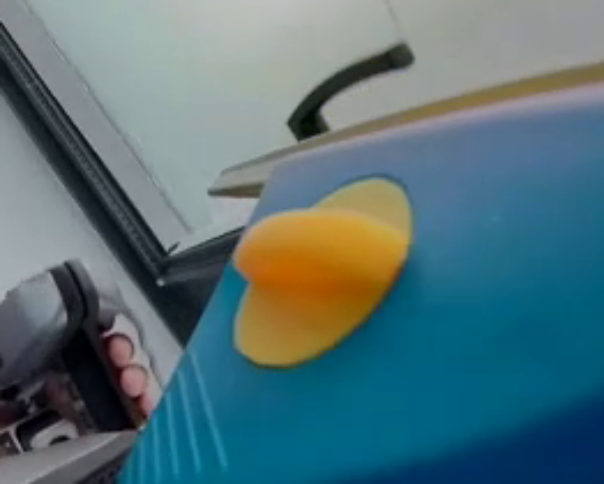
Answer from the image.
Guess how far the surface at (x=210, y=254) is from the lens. About 49.8 centimeters
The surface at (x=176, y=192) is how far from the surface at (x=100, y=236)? About 16.2 centimeters
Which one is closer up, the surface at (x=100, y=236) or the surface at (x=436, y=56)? The surface at (x=436, y=56)
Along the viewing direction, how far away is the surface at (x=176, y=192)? About 54.6 centimeters
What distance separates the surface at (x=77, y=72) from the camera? About 49.3 centimeters
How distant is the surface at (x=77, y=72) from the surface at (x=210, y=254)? About 40.1 centimeters
